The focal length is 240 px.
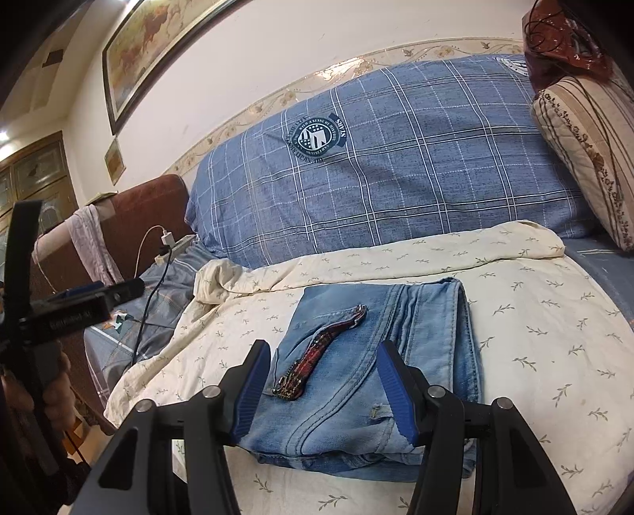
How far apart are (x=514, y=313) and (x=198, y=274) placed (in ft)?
2.07

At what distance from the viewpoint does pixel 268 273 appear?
58.7 cm

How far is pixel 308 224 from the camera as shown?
56.5 cm

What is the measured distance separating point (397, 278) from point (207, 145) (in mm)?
1027

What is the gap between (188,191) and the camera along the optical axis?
1072 mm

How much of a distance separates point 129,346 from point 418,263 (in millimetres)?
612

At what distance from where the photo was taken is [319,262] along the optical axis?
54.3 cm

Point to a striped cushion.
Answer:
[586, 146]

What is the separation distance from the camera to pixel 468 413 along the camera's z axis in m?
0.07

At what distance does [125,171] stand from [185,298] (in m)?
1.46

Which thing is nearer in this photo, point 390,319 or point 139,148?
point 390,319

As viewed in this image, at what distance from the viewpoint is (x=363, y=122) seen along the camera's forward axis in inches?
18.06

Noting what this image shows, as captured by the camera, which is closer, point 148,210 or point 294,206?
point 294,206

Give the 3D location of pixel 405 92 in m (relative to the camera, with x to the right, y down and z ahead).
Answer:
(0.189, -0.416, 0.403)

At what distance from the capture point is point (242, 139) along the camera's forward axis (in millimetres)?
621

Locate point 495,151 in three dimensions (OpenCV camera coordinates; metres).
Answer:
(0.352, -0.259, 0.349)

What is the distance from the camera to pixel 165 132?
3.061 feet

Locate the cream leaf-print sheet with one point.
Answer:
(534,329)

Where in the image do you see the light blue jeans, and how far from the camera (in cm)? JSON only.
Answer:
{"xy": [353, 353], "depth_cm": 20.1}

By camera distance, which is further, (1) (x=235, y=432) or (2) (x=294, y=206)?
(2) (x=294, y=206)
